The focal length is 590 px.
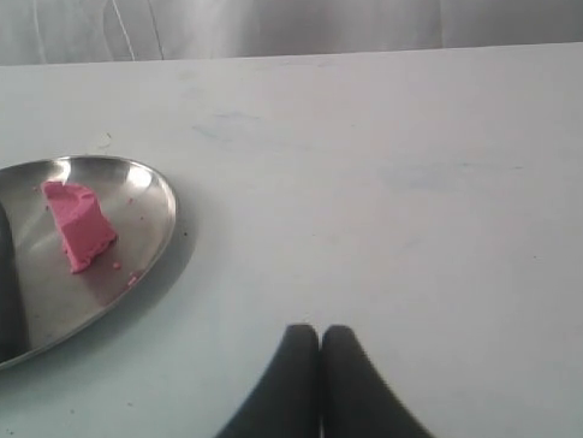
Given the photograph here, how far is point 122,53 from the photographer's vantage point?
95.2 cm

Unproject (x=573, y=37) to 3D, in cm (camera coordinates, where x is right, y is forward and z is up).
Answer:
(36.5, 75.7, 23.4)

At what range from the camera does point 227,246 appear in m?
0.46

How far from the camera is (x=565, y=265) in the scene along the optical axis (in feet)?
1.28

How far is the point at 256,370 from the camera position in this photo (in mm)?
88

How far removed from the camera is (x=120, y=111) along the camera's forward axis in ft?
2.34

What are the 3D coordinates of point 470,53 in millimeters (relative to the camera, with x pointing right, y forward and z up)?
(218, 713, 201)

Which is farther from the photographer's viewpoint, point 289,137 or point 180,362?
point 289,137

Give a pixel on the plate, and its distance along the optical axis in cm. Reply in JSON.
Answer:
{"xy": [150, 230], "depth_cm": 48.5}

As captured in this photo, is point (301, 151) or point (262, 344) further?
point (301, 151)

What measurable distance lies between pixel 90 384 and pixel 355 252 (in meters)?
0.20

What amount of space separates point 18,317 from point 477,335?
0.999 feet

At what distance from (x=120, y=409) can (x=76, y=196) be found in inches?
7.36

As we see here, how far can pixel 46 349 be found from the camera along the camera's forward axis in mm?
377

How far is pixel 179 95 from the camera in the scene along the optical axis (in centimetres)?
73.2

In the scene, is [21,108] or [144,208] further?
[21,108]

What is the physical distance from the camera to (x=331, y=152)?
1.846ft

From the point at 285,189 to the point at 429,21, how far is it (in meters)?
0.41
